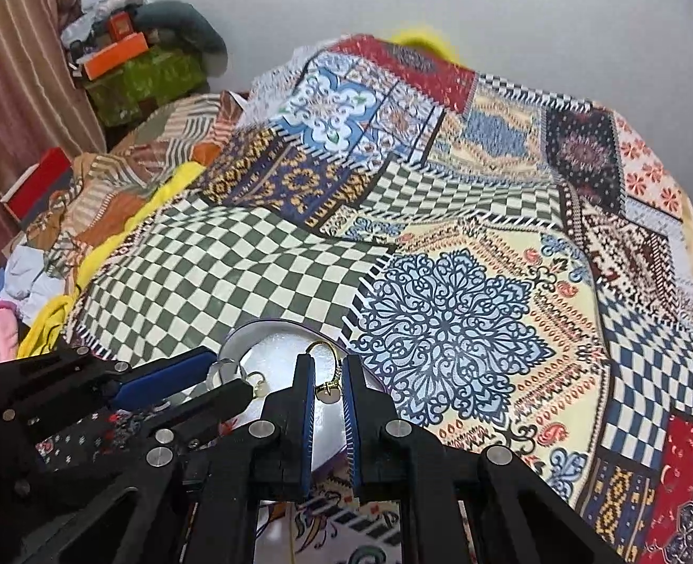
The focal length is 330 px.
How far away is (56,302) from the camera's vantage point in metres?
0.407

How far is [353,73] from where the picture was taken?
0.403 metres

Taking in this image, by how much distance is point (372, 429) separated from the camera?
0.080 meters

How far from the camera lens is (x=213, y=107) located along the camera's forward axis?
0.765m

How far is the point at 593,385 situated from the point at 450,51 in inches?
48.78

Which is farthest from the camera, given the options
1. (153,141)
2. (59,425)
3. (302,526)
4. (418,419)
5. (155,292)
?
(153,141)

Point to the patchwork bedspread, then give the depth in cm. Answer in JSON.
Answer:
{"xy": [439, 274], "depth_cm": 22.3}

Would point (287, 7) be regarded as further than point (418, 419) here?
Yes

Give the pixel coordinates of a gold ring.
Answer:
[327,387]

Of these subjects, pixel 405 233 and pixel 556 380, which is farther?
pixel 405 233

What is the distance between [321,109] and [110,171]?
2.083ft

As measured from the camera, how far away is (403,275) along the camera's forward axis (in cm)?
22.4

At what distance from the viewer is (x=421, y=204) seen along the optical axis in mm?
322

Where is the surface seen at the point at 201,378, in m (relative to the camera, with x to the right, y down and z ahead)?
(-0.072, 0.048, 0.146)

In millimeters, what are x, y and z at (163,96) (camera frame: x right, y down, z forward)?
(-791, -830, 1106)

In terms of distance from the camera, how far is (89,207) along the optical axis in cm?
57.2

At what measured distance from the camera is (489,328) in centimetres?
19.2

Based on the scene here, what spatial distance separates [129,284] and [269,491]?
0.252 metres

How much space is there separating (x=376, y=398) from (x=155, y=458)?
64mm
